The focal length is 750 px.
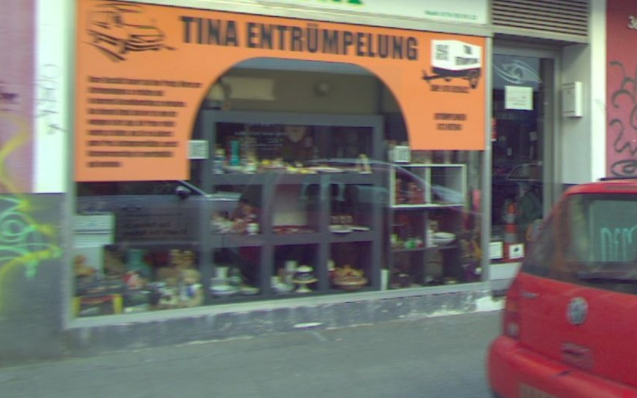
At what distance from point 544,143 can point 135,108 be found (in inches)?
155

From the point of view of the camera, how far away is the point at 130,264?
19.5 ft

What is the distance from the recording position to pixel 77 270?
18.2ft

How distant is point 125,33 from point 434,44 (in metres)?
2.40

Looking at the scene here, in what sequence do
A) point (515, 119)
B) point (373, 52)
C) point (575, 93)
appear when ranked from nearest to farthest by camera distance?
1. point (373, 52)
2. point (575, 93)
3. point (515, 119)

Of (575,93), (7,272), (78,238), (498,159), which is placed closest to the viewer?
(7,272)

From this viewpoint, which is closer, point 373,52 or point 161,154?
point 161,154

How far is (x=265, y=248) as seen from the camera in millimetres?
7028

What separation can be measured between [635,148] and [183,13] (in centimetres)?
433

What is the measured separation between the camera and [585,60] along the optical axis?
6.73 meters

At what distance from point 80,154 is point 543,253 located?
3344 mm

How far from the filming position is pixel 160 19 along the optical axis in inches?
218

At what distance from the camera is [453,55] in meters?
6.32

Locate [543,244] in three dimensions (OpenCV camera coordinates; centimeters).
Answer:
(109, 22, 353)

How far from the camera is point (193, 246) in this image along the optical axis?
5848 mm

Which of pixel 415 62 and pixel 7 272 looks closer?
pixel 7 272

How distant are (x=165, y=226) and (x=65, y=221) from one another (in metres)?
1.49

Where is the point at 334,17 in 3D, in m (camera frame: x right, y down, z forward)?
(0.14, -1.37, 5.93)

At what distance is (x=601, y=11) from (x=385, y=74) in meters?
2.34

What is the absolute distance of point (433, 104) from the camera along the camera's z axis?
6208 millimetres

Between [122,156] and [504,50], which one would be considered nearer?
[122,156]

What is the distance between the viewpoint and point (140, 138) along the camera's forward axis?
554 centimetres

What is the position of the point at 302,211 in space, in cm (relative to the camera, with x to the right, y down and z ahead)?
(-11, 9, 638)
